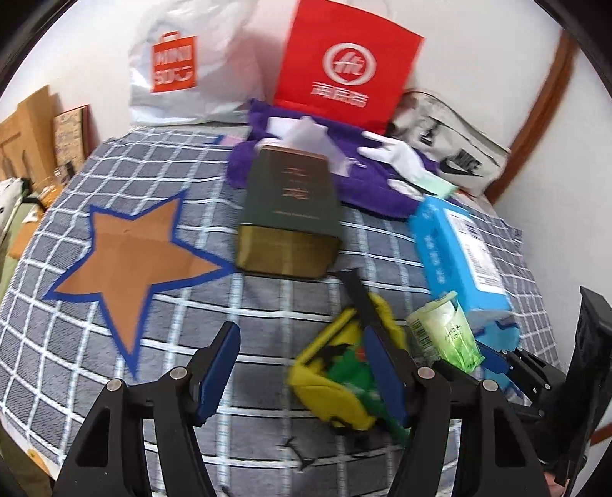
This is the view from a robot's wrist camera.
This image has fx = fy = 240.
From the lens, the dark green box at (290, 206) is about 17.4 centimeters away.
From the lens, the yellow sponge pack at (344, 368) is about 14.4 centimeters away.
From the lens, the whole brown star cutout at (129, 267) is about 16.8 centimeters away.
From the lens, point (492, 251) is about 35.8 centimeters away.
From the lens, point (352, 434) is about 13.5 centimeters away.
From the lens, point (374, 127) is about 41.5 centimeters away.
